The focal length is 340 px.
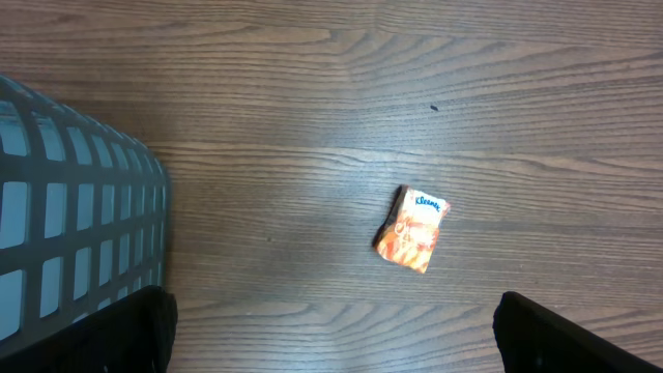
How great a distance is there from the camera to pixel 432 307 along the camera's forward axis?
1.171ft

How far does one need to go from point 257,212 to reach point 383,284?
152 mm

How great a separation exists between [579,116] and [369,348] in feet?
1.105

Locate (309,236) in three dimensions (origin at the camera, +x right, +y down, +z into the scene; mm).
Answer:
(-24, 51, 351)

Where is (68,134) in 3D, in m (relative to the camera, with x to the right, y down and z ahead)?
(-0.135, -0.027, 0.171)

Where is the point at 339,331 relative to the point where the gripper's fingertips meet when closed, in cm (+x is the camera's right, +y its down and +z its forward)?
(0.8, 11.7, 25.8)

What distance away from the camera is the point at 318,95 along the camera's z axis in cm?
34.9

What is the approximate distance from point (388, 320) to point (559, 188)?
0.233 m

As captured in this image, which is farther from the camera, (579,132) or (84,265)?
(579,132)

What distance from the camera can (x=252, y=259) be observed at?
0.349 meters

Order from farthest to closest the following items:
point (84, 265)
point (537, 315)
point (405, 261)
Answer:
point (405, 261) > point (84, 265) > point (537, 315)

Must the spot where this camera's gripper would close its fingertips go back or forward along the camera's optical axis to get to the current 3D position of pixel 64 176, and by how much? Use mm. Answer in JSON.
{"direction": "forward", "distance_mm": 66}

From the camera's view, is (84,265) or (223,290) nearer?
(84,265)

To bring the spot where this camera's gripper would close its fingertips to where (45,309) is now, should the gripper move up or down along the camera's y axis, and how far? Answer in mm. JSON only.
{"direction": "down", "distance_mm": 22}

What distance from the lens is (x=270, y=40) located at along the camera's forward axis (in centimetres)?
34.7

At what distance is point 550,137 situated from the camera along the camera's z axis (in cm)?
35.9

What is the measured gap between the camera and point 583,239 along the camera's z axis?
0.363 metres

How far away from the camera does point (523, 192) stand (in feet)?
1.178

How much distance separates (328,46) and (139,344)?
1.075ft

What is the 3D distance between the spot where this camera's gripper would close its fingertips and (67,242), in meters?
0.150

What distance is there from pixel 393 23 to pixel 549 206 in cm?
25.8

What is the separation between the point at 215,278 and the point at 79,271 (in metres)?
0.178

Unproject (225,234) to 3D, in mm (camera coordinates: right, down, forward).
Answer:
(-111, 49, 348)

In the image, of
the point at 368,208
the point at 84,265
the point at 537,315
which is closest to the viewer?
the point at 537,315

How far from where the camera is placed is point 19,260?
137mm

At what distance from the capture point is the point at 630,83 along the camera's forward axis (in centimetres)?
36.2
